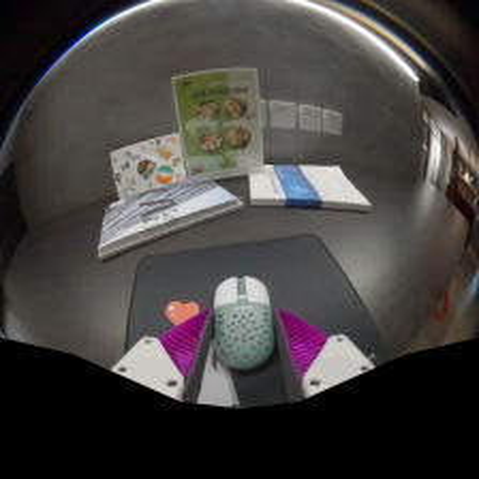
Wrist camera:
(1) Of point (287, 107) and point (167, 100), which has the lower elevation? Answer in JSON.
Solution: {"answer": "point (287, 107)"}
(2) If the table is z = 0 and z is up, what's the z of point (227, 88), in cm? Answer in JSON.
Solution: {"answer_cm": 26.5}
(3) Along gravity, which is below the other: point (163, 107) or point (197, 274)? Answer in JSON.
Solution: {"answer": "point (197, 274)"}
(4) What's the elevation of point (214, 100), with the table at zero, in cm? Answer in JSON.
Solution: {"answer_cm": 23.4}
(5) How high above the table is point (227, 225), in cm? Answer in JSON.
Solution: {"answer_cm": 0.0}
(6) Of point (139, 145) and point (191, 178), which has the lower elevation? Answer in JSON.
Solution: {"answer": "point (191, 178)"}
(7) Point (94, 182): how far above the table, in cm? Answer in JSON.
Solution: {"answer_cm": 6.7}
